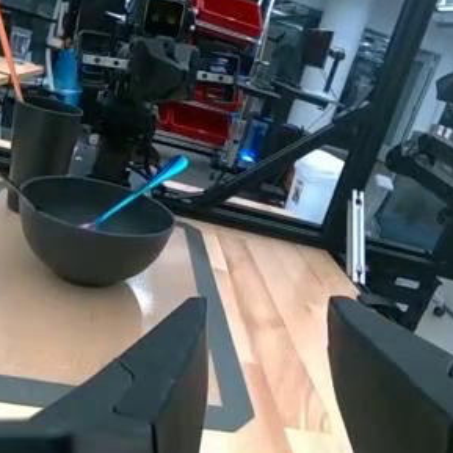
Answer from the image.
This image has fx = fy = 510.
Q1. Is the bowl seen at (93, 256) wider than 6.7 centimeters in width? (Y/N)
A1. Y

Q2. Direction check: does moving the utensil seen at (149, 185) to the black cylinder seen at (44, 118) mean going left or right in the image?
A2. left

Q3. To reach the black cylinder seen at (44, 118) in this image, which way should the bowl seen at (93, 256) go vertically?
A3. up

